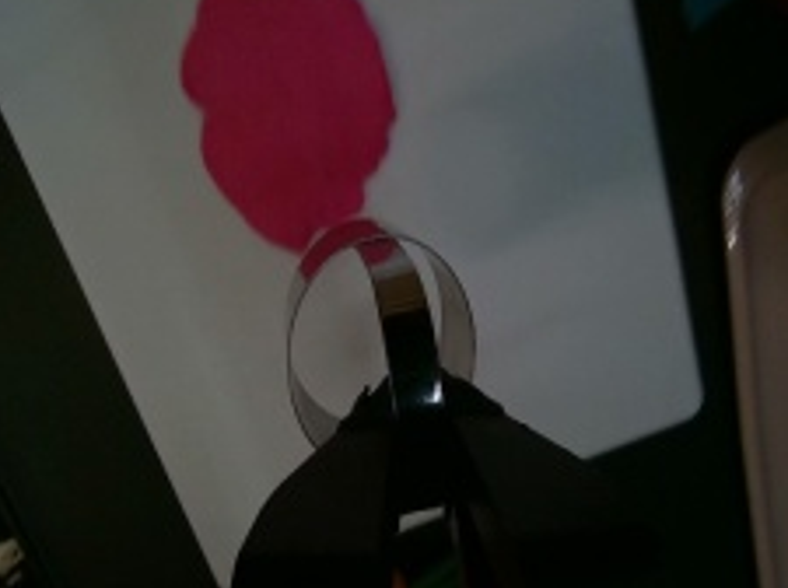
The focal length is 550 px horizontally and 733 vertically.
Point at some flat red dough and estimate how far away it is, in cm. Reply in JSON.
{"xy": [292, 71], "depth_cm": 23.9}
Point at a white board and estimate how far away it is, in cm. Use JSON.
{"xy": [530, 141], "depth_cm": 24.0}
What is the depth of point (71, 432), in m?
0.293
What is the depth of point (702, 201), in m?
0.241
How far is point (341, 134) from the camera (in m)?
0.246
